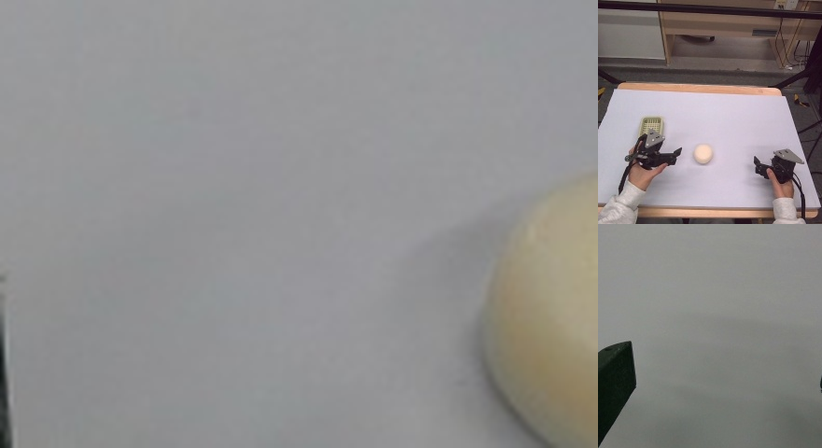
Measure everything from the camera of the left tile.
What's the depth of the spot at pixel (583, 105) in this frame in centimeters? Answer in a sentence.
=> It's about 27.8 cm away.
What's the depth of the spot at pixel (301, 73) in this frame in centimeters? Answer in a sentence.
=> It's about 28.1 cm away.
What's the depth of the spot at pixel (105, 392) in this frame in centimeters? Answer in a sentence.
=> It's about 20.0 cm away.
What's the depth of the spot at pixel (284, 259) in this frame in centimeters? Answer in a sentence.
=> It's about 23.0 cm away.
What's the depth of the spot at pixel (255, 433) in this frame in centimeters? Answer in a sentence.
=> It's about 19.5 cm away.
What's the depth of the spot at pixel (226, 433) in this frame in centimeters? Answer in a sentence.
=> It's about 19.5 cm away.
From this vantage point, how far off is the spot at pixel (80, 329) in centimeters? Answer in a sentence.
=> That's 21.0 cm.
